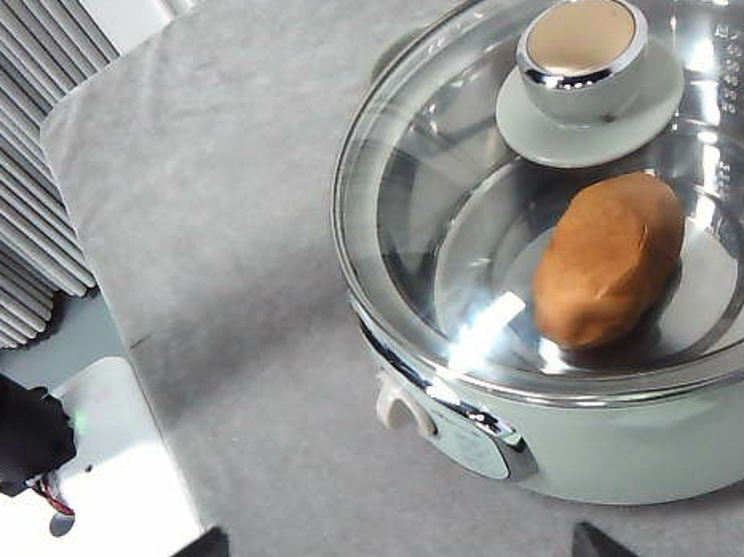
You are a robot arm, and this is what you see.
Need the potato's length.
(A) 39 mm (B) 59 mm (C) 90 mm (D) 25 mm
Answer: C
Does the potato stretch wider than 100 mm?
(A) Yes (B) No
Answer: B
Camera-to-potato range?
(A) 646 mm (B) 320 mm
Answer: B
